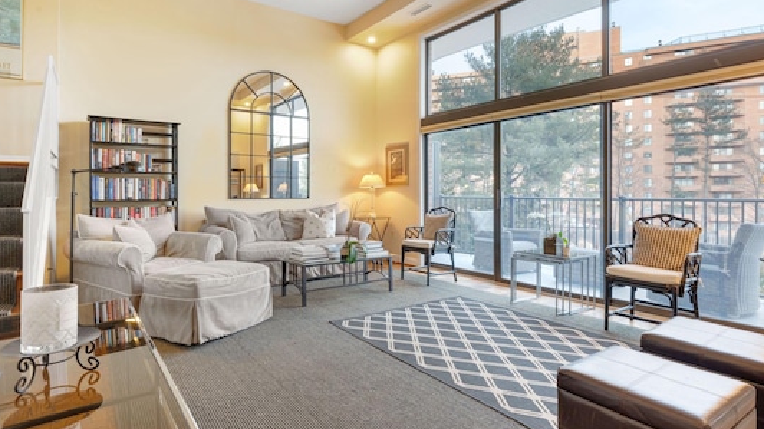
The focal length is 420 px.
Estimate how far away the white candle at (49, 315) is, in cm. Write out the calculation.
Edges: (48, 284), (48, 354)
Actual size ≈ 24.9 cm
Size in pixels = 354 − 284 = 70 px
Distance from the camera = focal length × actual size / size in pixels = 420 × 24.9 / 70 = 149.4 cm
